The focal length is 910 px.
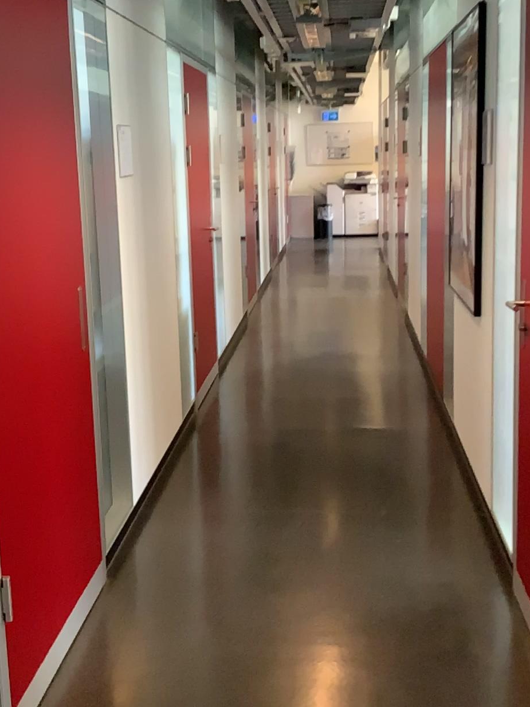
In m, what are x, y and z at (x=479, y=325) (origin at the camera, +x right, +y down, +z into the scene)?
(0.93, -0.12, 3.95)

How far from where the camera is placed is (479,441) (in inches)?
163

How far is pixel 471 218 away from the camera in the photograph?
412cm

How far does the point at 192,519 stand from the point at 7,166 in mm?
2043

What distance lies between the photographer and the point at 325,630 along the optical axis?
3.09 meters

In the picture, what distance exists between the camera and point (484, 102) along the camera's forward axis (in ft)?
11.9

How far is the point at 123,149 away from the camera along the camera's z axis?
381cm

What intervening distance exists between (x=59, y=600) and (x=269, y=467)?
1854mm

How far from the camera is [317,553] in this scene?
368cm

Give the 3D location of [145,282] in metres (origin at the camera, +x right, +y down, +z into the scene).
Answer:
(-0.55, -0.33, 4.18)

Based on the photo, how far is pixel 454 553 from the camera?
3646mm

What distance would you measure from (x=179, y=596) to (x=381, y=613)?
0.73 meters

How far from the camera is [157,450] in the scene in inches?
181

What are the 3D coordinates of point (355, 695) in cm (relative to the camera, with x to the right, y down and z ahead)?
(26, 99, 273)

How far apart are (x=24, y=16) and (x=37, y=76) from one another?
0.19 m

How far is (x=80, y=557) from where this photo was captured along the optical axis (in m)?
3.14
